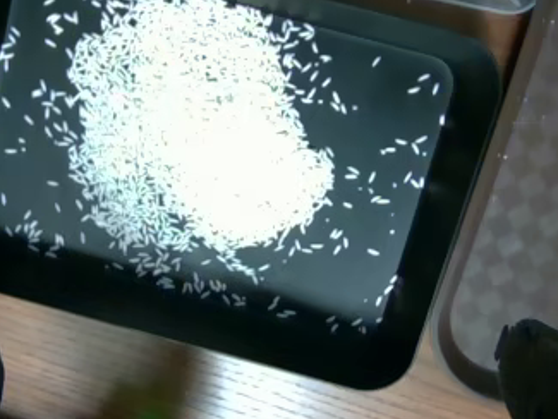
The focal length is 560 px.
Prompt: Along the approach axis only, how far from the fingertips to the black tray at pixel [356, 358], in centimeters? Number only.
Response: 16.0

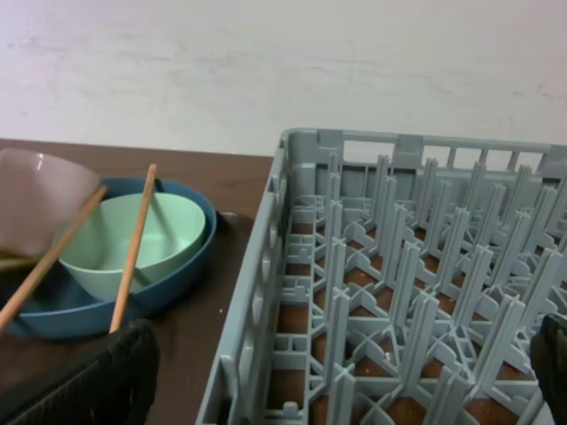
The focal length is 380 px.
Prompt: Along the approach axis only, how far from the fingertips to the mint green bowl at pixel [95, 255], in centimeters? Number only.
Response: 22.5

